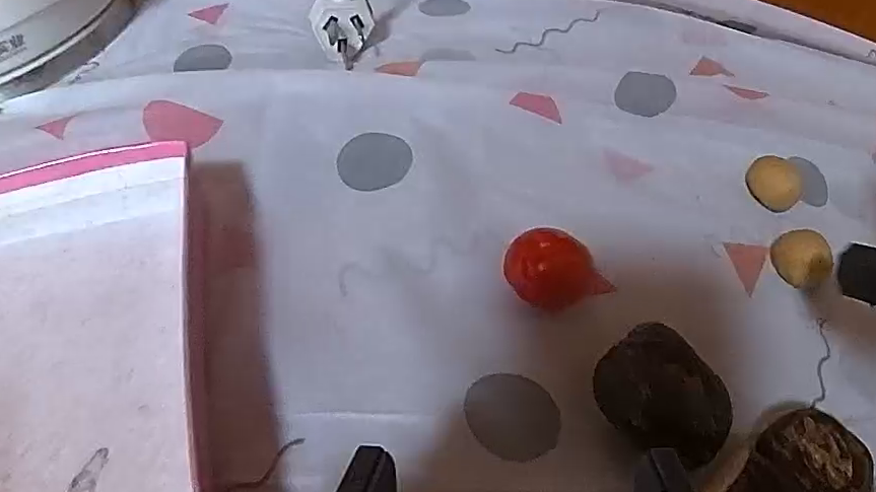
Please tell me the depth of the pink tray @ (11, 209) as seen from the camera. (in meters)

Roughly 0.182 meters.

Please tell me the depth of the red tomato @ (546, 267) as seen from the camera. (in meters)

Roughly 0.203 meters.

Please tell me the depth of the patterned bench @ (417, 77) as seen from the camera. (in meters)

Roughly 0.268 meters.

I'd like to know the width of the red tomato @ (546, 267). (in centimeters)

It measures about 3.0 centimeters.

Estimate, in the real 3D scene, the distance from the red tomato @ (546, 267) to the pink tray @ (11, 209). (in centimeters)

I'd say 20.7 centimeters.

